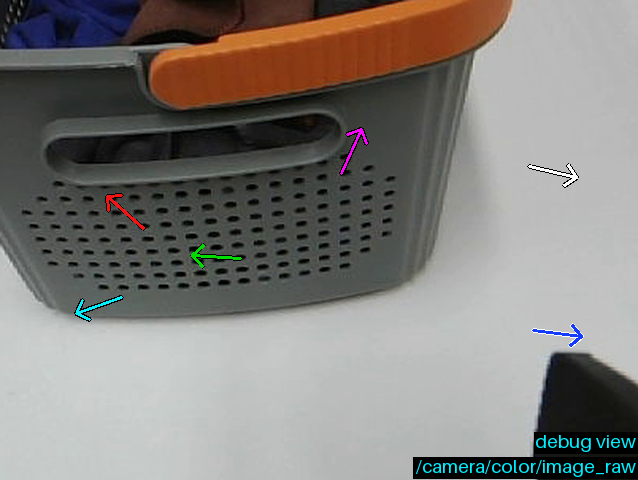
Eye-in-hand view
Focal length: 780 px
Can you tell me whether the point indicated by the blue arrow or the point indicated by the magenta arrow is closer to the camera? The point indicated by the magenta arrow
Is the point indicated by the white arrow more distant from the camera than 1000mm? No
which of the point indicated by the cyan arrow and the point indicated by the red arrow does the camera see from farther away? The point indicated by the cyan arrow
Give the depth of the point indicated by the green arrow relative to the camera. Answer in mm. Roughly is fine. 371mm
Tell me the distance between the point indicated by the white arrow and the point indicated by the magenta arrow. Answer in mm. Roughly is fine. 216mm
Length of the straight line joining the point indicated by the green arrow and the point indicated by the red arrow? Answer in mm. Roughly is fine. 56mm
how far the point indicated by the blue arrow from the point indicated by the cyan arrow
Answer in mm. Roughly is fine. 265mm
